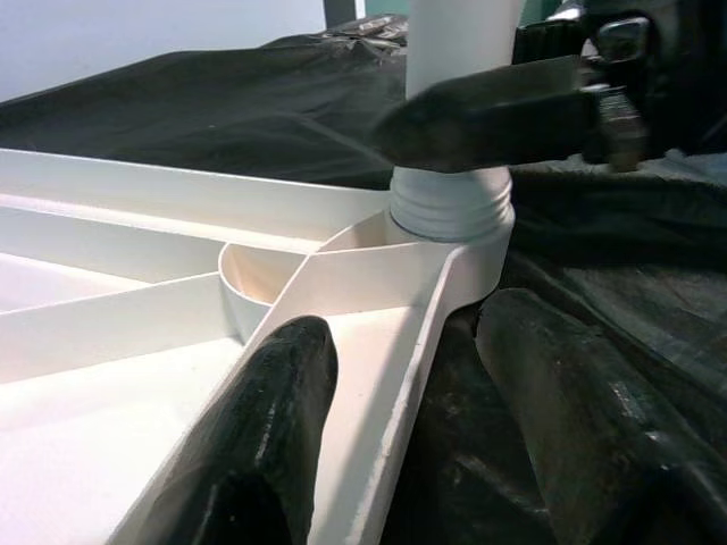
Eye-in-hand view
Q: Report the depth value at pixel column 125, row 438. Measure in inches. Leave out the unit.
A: 5.7
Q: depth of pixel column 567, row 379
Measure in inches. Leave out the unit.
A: 2.7
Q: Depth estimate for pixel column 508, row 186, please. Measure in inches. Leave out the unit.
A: 6.9
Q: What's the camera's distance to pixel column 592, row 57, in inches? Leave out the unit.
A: 5.3
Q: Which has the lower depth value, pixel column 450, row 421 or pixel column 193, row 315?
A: pixel column 450, row 421
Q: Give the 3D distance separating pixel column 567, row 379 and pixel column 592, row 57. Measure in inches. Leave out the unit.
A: 4.3
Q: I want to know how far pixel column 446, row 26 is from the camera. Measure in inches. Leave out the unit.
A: 5.5
